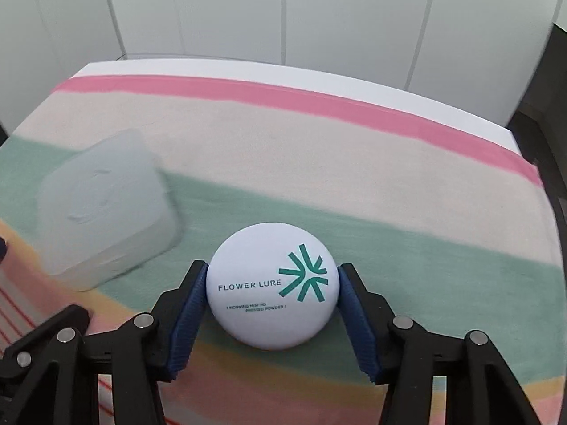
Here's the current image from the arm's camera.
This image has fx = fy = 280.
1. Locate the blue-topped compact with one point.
Not found
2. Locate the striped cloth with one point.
<402, 167>
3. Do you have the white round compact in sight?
Yes
